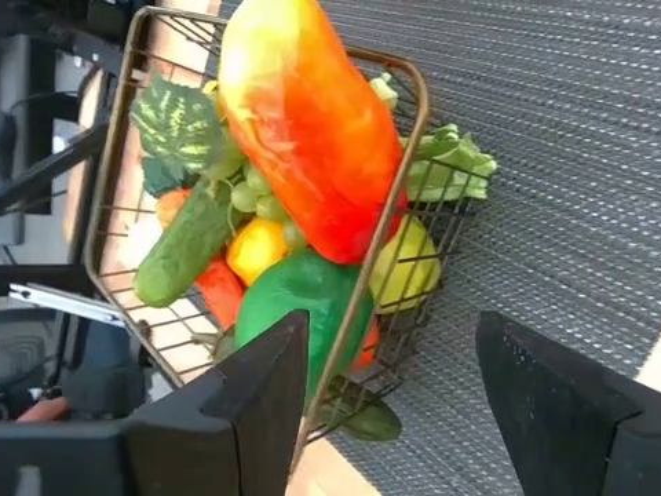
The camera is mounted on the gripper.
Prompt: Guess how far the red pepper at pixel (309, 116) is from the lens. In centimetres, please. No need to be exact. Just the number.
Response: 16

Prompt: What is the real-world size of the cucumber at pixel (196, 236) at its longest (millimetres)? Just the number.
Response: 83

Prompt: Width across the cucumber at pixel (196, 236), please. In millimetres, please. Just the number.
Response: 31

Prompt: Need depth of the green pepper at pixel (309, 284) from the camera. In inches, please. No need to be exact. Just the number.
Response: 9

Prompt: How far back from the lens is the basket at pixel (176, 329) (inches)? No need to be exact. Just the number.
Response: 21

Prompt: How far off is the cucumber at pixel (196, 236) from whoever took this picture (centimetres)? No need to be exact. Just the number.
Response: 26

